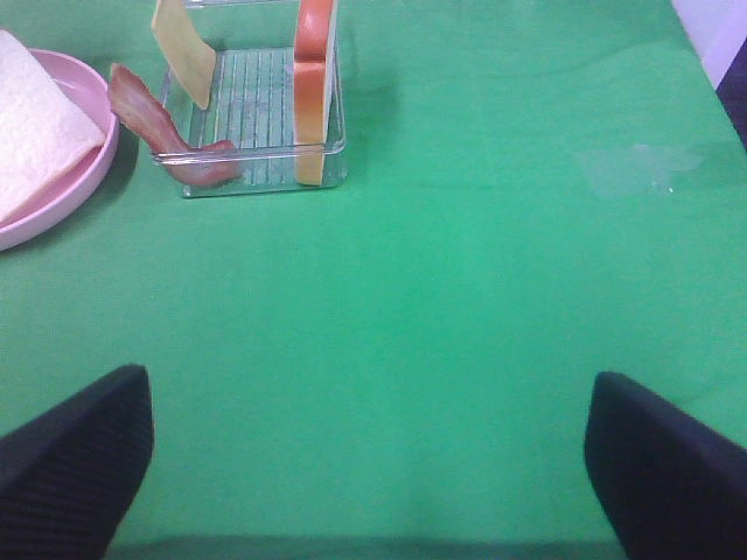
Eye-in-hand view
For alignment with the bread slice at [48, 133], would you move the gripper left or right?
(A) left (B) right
A
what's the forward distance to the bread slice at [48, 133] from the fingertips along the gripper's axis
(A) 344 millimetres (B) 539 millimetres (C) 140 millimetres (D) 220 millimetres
A
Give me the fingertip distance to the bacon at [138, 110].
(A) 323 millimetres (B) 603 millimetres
A
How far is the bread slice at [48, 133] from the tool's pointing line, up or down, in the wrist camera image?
up by 4 millimetres
